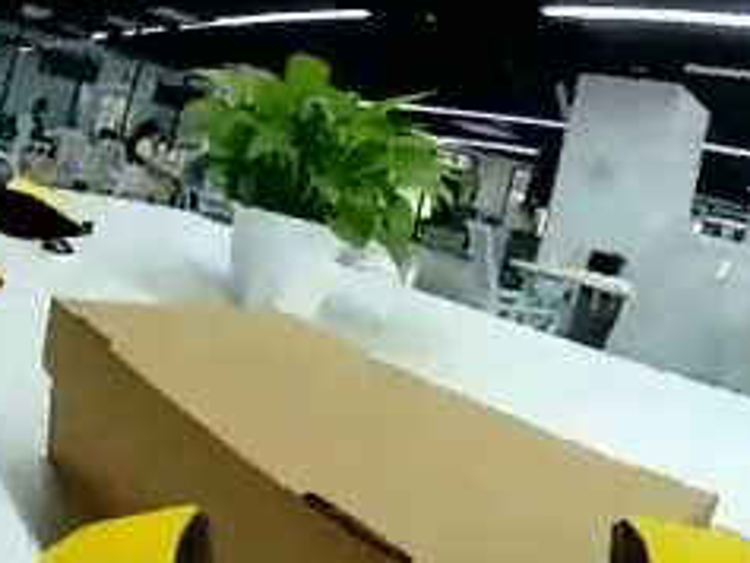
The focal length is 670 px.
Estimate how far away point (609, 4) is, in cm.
405.5
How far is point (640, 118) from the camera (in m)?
5.624
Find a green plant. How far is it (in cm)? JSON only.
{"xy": [295, 147], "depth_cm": 81.0}
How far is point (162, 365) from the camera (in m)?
0.264
